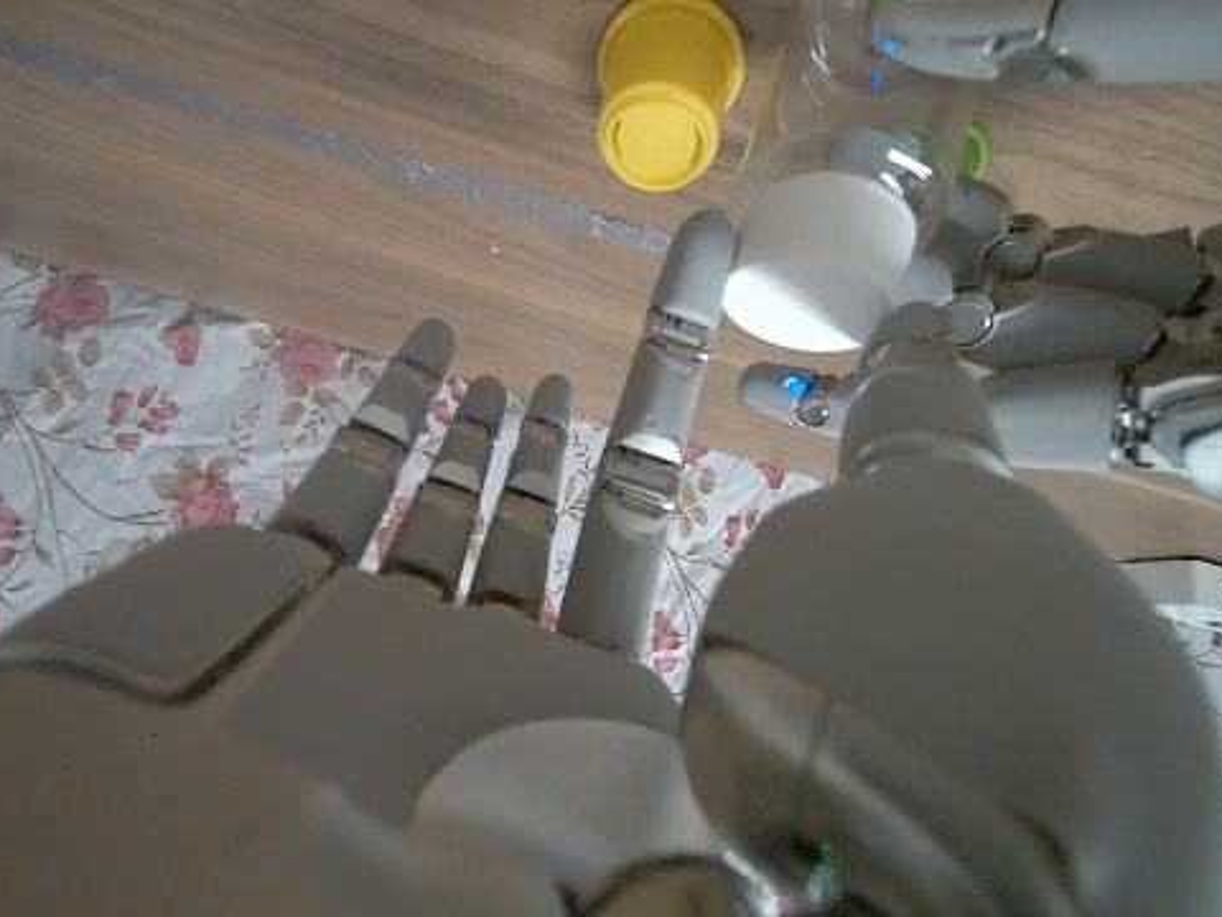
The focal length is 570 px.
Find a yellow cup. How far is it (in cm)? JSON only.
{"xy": [670, 59], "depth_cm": 19.2}
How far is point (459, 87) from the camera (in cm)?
24.3
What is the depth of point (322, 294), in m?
0.439
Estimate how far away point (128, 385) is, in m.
0.499
